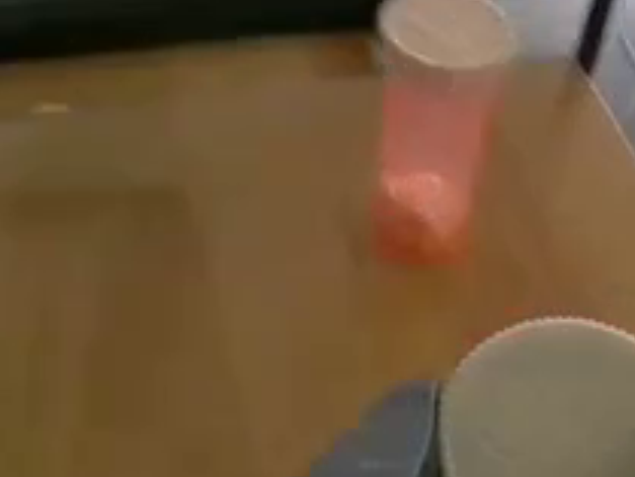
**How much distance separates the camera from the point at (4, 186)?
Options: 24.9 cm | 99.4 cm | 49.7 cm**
24.9 cm

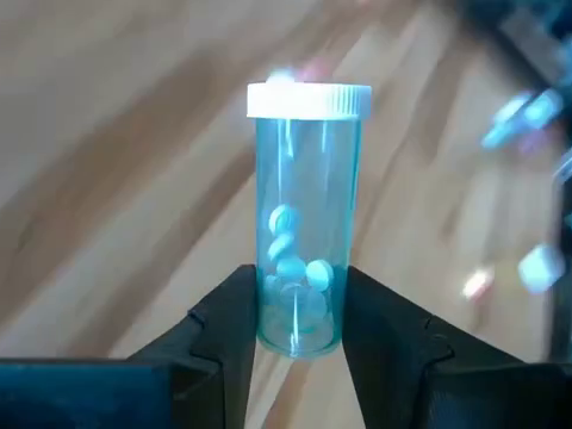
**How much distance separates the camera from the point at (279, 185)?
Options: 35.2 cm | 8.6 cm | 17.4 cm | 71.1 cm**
8.6 cm

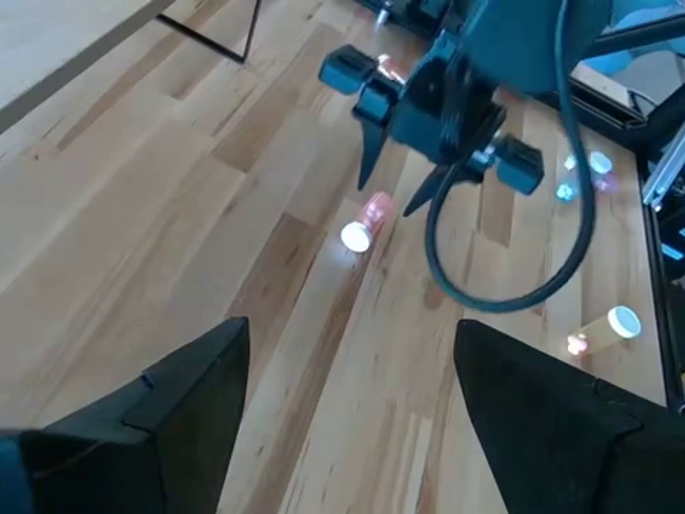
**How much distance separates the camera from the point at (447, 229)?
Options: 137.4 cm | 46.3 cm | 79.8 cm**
46.3 cm

